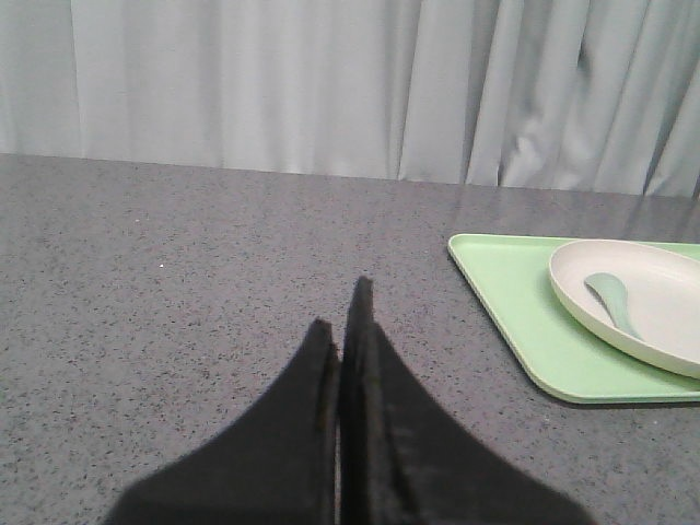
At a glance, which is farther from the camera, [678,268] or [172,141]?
[172,141]

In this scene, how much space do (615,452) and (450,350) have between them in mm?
136

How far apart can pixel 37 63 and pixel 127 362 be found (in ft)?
1.549

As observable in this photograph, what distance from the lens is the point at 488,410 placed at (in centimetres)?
39.1

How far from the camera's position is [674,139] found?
2.805 ft

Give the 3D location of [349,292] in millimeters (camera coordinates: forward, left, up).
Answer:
(512, 1, -52)

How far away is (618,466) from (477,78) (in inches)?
21.88

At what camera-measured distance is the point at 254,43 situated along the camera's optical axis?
70.0cm

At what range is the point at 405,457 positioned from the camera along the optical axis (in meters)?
0.068

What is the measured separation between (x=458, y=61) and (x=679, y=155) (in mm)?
415

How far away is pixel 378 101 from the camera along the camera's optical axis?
75.6 cm

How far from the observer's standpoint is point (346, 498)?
0.303 feet

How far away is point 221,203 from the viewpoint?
658 millimetres

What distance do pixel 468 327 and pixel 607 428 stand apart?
0.440 feet

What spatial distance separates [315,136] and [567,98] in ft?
1.234

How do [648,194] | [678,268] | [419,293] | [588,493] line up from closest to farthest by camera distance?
[588,493] < [419,293] < [678,268] < [648,194]

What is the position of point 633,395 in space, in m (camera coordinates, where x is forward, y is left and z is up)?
(0.411, -0.215, -0.119)

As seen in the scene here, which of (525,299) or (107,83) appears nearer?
(525,299)

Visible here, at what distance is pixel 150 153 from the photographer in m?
0.745

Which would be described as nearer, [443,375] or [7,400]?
[7,400]

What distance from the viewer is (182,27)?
679mm

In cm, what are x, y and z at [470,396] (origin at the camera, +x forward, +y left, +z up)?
(40.1, -8.9, -11.8)

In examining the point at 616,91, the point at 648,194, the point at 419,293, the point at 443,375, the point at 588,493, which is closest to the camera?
the point at 588,493
